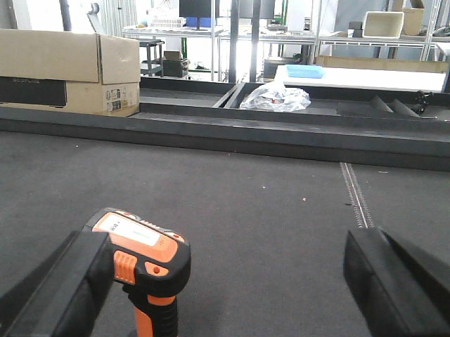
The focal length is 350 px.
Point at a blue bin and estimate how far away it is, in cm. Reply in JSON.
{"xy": [296, 70], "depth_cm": 214.9}
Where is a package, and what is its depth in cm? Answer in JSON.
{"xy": [66, 71], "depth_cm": 97.4}
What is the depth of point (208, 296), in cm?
49.2
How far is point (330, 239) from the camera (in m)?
0.61
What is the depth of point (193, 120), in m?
1.15
